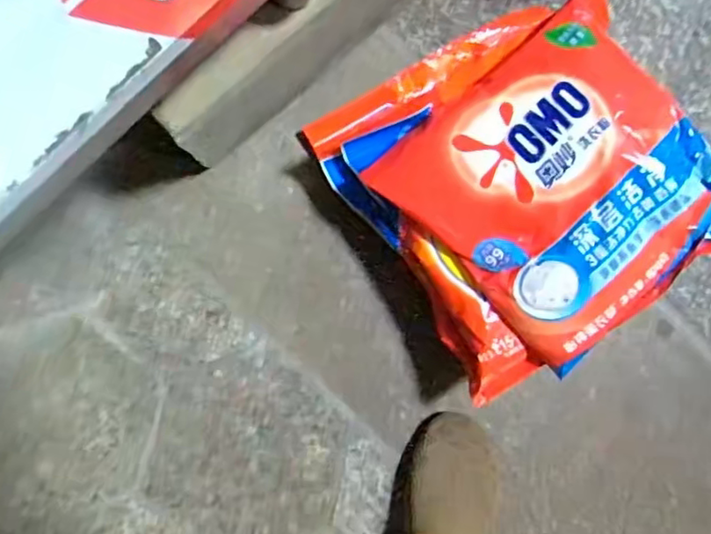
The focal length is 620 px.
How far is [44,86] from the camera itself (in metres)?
0.30

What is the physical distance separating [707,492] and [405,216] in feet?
1.38

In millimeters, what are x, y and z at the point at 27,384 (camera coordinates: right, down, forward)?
(-289, 104, 577)

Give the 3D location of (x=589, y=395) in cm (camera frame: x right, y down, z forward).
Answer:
(23.2, 12.7, 60.4)

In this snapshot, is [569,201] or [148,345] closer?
[569,201]

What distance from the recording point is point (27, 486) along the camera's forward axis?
1.885ft

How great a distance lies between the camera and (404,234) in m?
0.53

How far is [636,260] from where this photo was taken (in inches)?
18.52

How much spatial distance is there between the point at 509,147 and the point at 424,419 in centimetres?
27.4

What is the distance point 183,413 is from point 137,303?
0.361 ft

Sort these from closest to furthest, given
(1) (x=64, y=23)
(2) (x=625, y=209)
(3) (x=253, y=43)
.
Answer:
(1) (x=64, y=23) < (3) (x=253, y=43) < (2) (x=625, y=209)

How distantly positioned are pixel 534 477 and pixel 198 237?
1.309ft

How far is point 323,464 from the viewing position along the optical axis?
0.59 m

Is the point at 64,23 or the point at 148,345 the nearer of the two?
the point at 64,23

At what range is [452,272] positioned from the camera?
0.51 m

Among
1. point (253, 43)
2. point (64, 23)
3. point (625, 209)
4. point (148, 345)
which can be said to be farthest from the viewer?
point (148, 345)

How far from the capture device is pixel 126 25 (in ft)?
0.99

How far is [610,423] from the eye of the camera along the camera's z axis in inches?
23.91

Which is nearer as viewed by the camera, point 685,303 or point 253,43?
point 253,43

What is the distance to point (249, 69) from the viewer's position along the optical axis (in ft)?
1.33

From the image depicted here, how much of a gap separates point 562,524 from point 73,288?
515 millimetres

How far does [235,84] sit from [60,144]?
0.463ft

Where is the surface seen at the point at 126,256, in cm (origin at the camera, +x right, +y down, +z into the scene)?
(-21.2, -1.0, 59.7)
